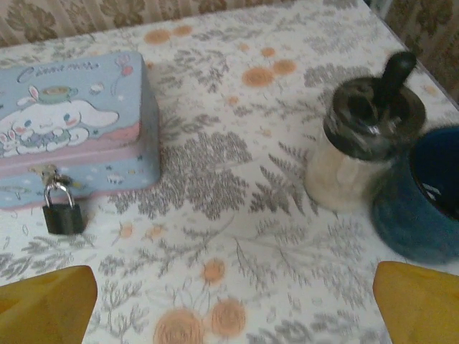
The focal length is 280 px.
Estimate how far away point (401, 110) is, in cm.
18.3
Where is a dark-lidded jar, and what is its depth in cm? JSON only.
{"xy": [366, 150], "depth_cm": 18.5}
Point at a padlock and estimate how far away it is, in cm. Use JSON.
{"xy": [63, 215], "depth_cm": 25.4}
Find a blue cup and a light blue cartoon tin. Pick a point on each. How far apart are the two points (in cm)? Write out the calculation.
Blue cup: pixel (423, 201), depth ≈ 18.0 cm
Light blue cartoon tin: pixel (72, 129), depth ≈ 24.0 cm
Gap across the image ≈ 26.9 cm
Depth gap = 24.0 - 18.0 = 6.0 cm
Distance = sqrt(gap across the image^2 + depth gap^2) = sqrt(26.9^2 + 6.0^2) = 27.6 cm
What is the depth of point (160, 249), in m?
0.26
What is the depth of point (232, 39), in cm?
41.8
